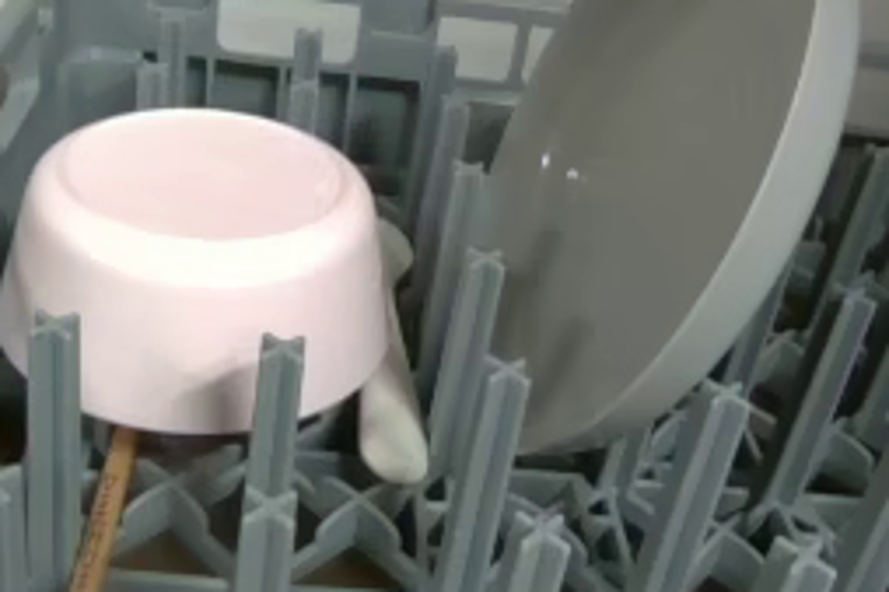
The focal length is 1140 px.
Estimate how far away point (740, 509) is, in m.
0.353
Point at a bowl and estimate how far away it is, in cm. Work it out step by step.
Location: (204, 260)
Edge pixels: (5, 271), (379, 271)
Apparent span = 379 − 5 = 374 px
Actual span ≈ 10.8 cm
Depth = focal length × actual span / apparent span = 1140 × 10.8 / 374 = 32.9 cm
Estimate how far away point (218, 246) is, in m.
0.303
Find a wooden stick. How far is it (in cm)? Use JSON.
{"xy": [85, 562], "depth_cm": 28.9}
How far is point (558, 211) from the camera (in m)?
0.387
